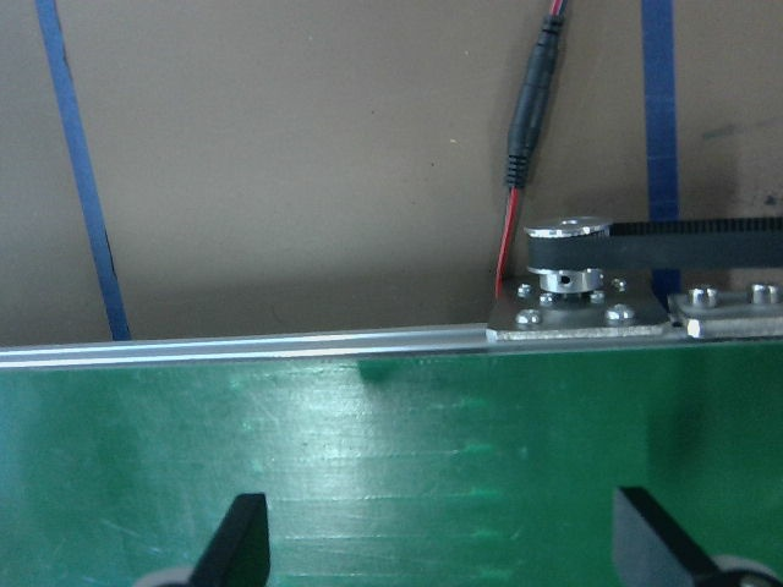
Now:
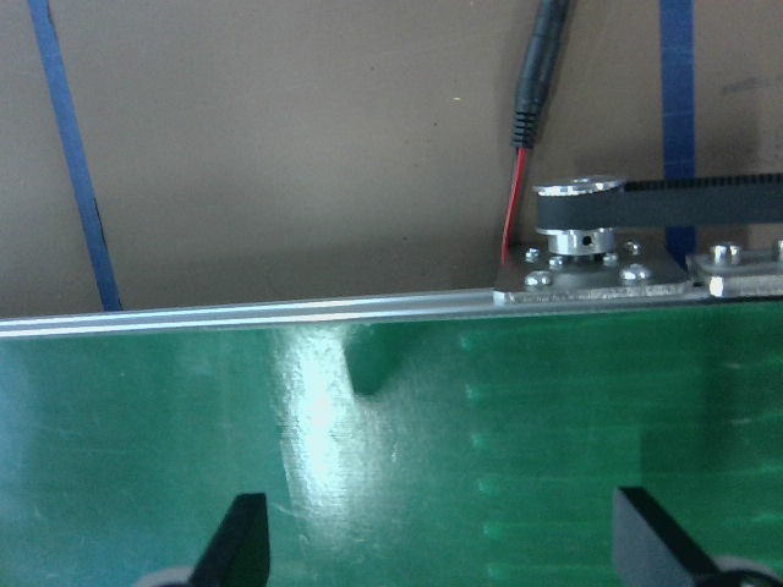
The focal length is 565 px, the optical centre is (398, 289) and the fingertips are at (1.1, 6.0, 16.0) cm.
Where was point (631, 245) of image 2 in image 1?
[618, 282]
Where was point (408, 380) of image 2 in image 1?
[402, 409]
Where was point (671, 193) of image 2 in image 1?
[654, 238]
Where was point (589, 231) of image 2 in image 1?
[576, 272]
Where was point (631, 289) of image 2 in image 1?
[615, 329]
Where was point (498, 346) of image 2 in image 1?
[489, 380]
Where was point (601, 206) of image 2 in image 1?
[588, 248]
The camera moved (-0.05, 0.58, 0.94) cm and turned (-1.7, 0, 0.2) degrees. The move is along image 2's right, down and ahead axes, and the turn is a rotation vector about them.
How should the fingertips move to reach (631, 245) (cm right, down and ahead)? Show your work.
In image 1: (618, 282)
Lens distortion: small
Without the rotation = (618, 282) rotated by (1.7, 0, -0.2) degrees = (618, 264)
Parallax in y = 264 - 245 = 19 px
Pixels from centre = 264 - 289 = -25 px
Depth = (focal length * move down - pixels from centre * move ahead) / parallax = (565 * 0.58 - (-25) * 0.94) / 19 = (327.7 - (-23.5)) / 19 = 351.2 / 19 = 18.5 cm
Right of the camera = (x - centre x) * depth / focal length = (631 - 398) * 18.5 / 565 = 7.6 cm
Down from the camera = (y - centre y) * depth / focal length = (245 - 289) * 18.5 / 565 = -1.4 cm
From the fingertips = (right, down, depth) - fingertips = (7.6, -1.4, 18.5) - (1.1, 6.0, 16.0) = (6.5, -7.4, 2.5) cm
Would the fingertips close on that exact spot? no
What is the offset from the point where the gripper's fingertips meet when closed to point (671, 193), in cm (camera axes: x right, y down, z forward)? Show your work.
In image 1: (654, 238)
Lens distortion: small
Without the rotation = (654, 238) rotated by (1.7, 0, -0.2) degrees = (655, 220)
Parallax in y = 220 - 193 = 27 px
Pixels from centre = 220 - 289 = -69 px
Depth = (focal length * move down - pixels from centre * move ahead) / parallax = (565 * 0.58 - (-69) * 0.94) / 27 = (327.7 - (-64.86)) / 27 = 392.56 / 27 = 14.5 cm
Right of the camera = (x - centre x) * depth / focal length = (671 - 398) * 14.5 / 565 = 7.0 cm
Down from the camera = (y - centre y) * depth / focal length = (193 - 289) * 14.5 / 565 = -2.5 cm
From the fingertips = (right, down, depth) - fingertips = (7.0, -2.5, 14.5) - (1.1, 6.0, 16.0) = (5.9, -8.5, -1.5) cm
Would the fingertips close on that exact spot? no
